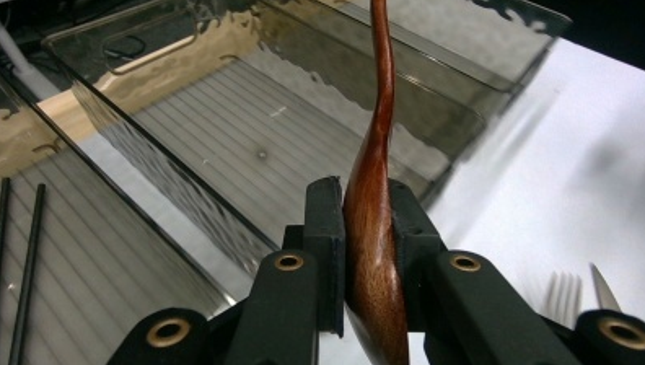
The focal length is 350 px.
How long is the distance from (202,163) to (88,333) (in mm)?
133

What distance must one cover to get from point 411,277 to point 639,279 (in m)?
0.268

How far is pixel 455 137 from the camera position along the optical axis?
9.40 inches

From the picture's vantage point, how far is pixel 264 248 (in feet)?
0.534

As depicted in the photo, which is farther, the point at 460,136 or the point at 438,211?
the point at 438,211

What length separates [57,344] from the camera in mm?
192

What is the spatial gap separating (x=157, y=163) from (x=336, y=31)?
18.0cm

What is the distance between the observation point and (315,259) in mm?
72

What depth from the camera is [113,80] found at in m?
0.286

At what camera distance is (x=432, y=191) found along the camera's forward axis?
0.184 meters

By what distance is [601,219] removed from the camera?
27.4 cm

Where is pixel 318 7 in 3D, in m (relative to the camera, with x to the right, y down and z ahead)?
(-0.003, -0.148, 0.298)

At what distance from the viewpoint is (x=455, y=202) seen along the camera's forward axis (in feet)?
0.896

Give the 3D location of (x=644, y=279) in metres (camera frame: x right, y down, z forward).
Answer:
(0.226, 0.068, 0.245)

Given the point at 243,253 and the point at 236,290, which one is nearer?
the point at 243,253

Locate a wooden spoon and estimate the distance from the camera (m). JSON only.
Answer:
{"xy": [375, 191], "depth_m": 0.086}

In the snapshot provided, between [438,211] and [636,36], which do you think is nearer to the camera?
[438,211]

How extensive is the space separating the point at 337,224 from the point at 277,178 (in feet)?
0.642
